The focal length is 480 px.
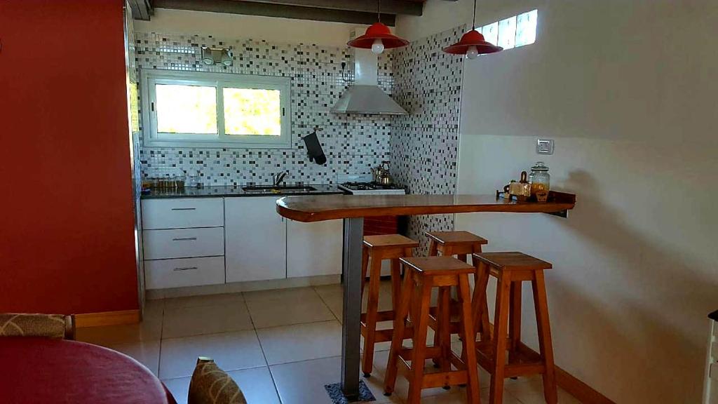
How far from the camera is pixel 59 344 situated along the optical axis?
4.69 feet

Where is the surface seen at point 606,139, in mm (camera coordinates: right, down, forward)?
(1222, -307, 2387)

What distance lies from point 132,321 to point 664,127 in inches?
136

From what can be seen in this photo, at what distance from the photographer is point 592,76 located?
2449 millimetres

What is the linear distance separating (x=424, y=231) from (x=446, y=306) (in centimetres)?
173

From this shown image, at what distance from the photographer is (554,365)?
2746mm

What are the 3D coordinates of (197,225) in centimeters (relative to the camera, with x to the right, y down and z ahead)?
(-130, 19, 389)

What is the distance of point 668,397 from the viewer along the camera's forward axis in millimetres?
2135

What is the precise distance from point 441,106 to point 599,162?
1723 mm

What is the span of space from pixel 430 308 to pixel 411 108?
2.15m

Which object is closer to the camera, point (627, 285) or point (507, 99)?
point (627, 285)

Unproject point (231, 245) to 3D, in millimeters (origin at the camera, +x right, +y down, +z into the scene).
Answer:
(-1061, 363, 4004)

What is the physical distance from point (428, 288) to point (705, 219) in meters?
1.16

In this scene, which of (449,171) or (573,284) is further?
(449,171)

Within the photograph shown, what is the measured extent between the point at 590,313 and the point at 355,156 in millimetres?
2833

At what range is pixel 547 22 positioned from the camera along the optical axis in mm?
2740

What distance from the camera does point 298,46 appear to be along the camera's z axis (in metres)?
4.48

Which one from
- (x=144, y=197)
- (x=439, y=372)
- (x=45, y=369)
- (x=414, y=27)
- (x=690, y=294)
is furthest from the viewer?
(x=414, y=27)

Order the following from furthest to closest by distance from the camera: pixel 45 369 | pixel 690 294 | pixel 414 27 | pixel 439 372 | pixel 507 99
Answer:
pixel 414 27, pixel 507 99, pixel 439 372, pixel 690 294, pixel 45 369

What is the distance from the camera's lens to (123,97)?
128 inches

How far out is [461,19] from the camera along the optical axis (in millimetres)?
3641

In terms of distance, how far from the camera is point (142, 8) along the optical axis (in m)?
3.68
